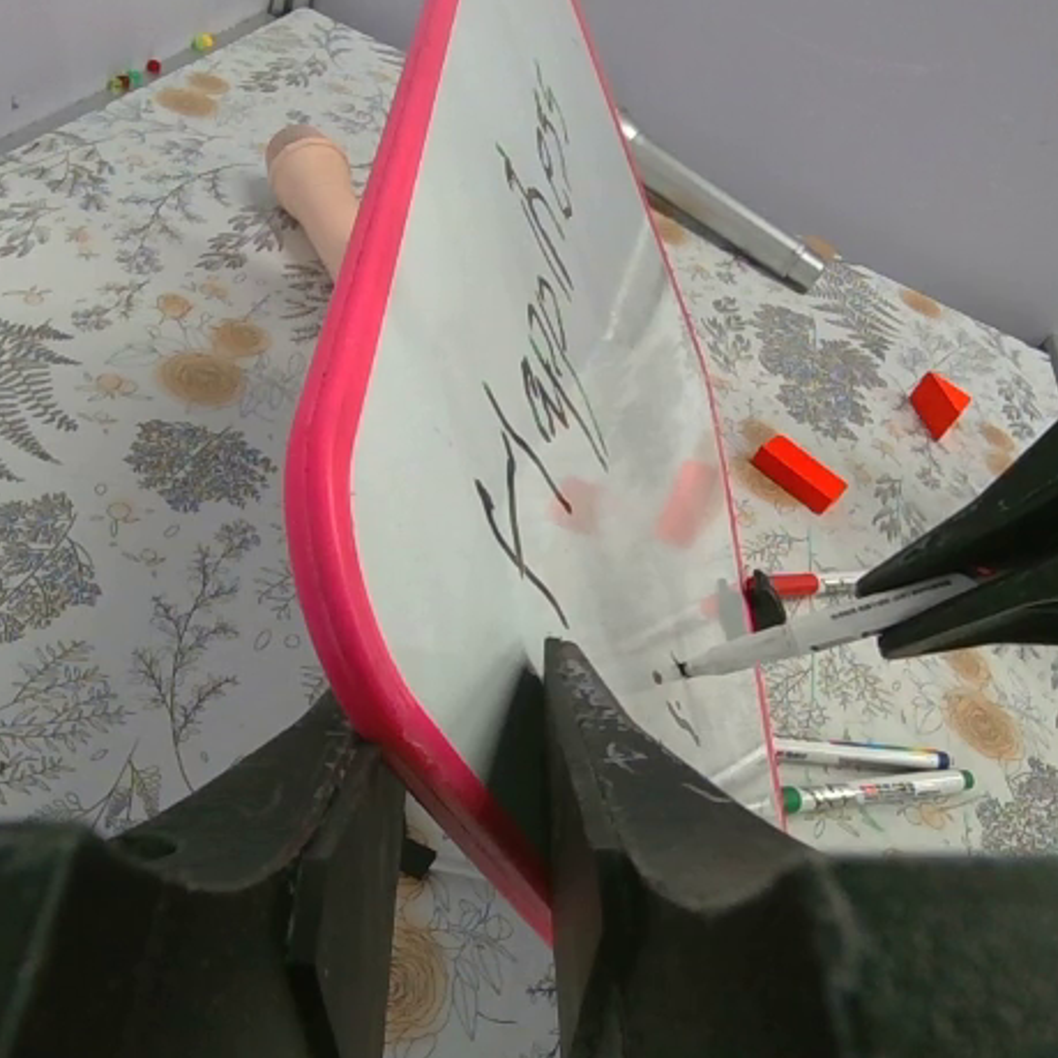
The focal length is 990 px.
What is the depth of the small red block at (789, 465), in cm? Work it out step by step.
True span ≈ 4.9 cm
Endpoints: (764, 446), (833, 500)
Span in pixels = √((833 − 764)² + (500 − 446)²) = 88 px
Depth = focal length × true span / span in pixels = 990 × 4.9 / 88 = 55.1 cm
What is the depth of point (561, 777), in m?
0.10
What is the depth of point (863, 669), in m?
0.48
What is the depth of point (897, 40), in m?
0.76
